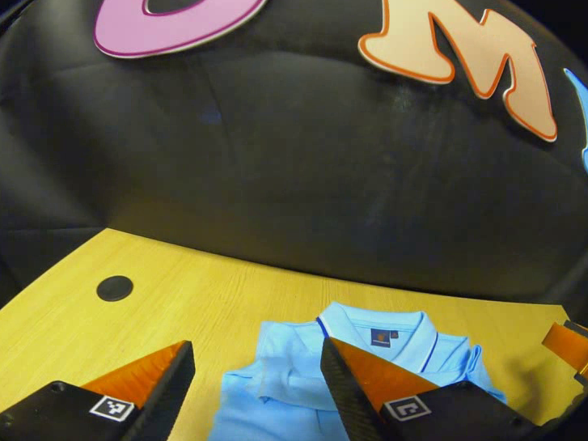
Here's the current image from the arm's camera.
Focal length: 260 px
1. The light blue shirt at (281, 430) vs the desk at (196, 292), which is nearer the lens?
the light blue shirt
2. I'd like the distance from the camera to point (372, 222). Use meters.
~0.316 m
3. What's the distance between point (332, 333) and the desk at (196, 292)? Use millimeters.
~170 mm
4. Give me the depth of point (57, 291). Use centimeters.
~21.2 cm
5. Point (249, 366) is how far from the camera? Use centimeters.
~20.2 cm
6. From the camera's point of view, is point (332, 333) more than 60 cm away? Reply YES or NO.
NO
